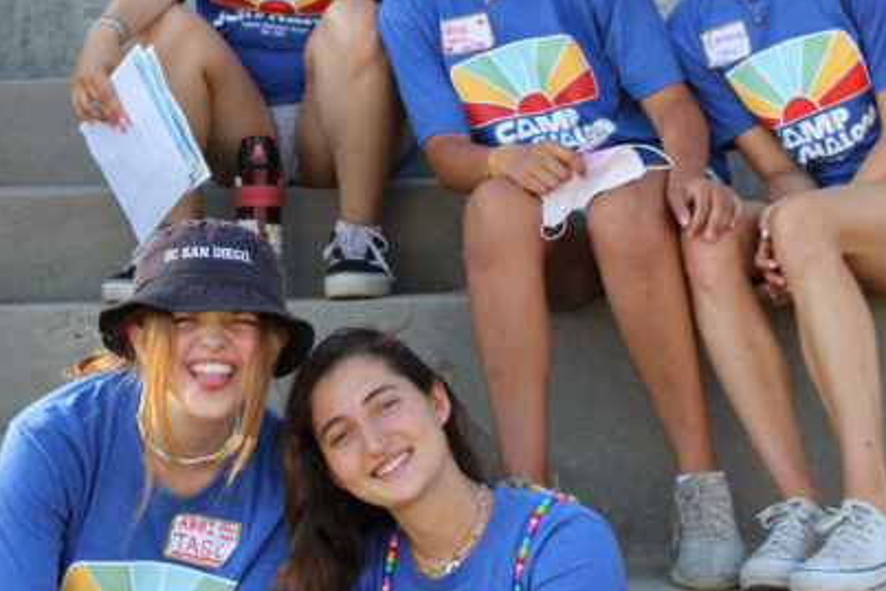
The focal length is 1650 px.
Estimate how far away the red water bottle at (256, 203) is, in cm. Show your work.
Edges: (275, 142), (275, 254)
True size: about 22.5 cm
Size in the image = 254 - 142 = 112 px
Distance = focal length * true size / size in the image = 1650 * 22.5 / 112 = 331.5 cm
